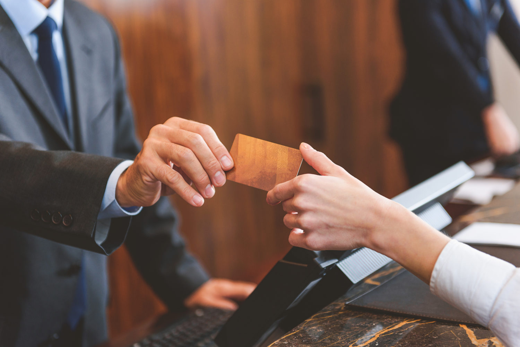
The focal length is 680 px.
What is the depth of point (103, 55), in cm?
125.2
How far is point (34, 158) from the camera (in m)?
0.902
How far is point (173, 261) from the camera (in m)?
1.280
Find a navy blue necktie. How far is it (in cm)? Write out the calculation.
Location: (59, 97)
Endpoints: (45, 19), (77, 326)
Apparent size = √((77 - 45)² + (326 - 19)²) = 309 px
Actual size ≈ 51.0 cm
Depth = focal length · actual size / apparent size = 680 · 51.0 / 309 = 112.2 cm
